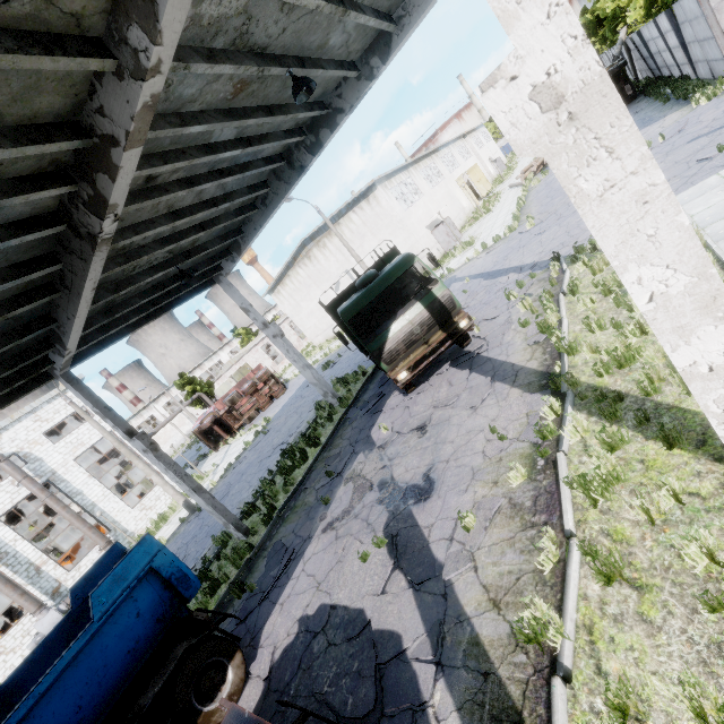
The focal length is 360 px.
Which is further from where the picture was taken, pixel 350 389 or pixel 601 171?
pixel 350 389

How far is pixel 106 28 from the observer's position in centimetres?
407

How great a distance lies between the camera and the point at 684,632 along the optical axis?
10.9 ft

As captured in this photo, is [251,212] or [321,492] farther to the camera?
[251,212]

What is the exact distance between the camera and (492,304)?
532 inches

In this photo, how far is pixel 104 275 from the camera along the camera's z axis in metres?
8.62

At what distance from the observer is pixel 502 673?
4059mm

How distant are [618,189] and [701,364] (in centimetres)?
196

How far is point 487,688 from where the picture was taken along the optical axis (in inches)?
159

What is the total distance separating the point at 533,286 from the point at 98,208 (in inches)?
467

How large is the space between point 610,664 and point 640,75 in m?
45.1

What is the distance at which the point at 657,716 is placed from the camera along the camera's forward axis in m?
3.05

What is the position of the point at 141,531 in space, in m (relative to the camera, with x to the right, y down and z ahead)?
(-15.36, 11.80, 25.27)

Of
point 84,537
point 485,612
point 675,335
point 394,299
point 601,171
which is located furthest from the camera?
point 84,537

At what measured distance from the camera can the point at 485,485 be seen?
6.50 metres

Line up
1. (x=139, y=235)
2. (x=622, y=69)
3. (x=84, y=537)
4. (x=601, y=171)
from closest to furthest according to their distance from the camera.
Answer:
(x=601, y=171) → (x=139, y=235) → (x=84, y=537) → (x=622, y=69)

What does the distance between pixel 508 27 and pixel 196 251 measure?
11.4 m

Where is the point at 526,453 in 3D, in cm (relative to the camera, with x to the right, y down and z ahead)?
(293, 162, 644)

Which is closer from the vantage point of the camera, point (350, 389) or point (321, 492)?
point (321, 492)

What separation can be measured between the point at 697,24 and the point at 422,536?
23.4m

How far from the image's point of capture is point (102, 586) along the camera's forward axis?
5.86 meters

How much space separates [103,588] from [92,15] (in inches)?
306

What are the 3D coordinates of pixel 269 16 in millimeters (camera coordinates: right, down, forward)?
(-1467, -5501, 5762)
